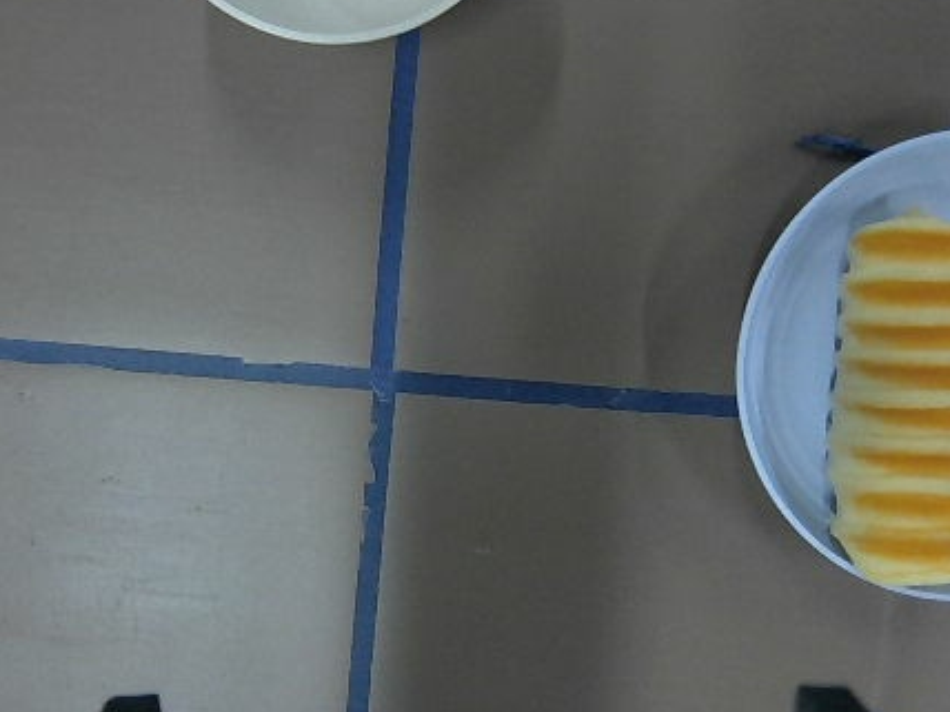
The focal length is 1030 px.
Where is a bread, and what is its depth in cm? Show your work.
Position in the image: (915, 444)
Opposite edges: (915, 214), (915, 584)
Size in pixels = 584 - 214 = 370 px
Real size: about 15.1 cm
Distance from the camera = focal length * real size / size in pixels = 1030 * 15.1 / 370 = 42.0 cm
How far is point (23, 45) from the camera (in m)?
0.447
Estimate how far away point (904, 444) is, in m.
0.412
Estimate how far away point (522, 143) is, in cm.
45.0
